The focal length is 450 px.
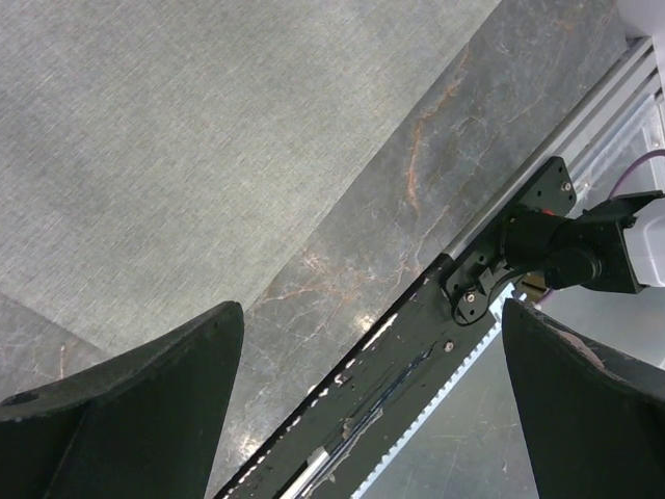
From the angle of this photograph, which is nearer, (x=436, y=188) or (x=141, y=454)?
(x=141, y=454)

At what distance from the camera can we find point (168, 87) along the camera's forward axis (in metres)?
0.29

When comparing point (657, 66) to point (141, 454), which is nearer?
point (141, 454)

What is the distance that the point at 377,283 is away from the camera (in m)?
0.40

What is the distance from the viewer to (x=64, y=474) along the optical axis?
67 millimetres

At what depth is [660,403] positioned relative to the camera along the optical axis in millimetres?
61

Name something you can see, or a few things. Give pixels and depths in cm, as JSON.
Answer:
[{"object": "napkin", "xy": [135, 135], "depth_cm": 28.6}]

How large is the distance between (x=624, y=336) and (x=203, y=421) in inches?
27.77

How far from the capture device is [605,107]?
49.3 centimetres

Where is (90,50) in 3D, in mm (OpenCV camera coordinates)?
(-135, -112, 267)

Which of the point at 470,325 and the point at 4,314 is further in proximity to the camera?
the point at 470,325

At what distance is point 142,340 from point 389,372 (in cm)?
21.9

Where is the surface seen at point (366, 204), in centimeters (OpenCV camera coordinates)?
(2.9, -3.7, 37.3)

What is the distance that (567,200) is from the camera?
19.03 inches

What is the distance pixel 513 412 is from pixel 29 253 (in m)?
0.51

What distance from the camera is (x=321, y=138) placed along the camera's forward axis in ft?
1.12

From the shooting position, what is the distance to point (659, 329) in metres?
0.68

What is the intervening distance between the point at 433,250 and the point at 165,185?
0.782 ft
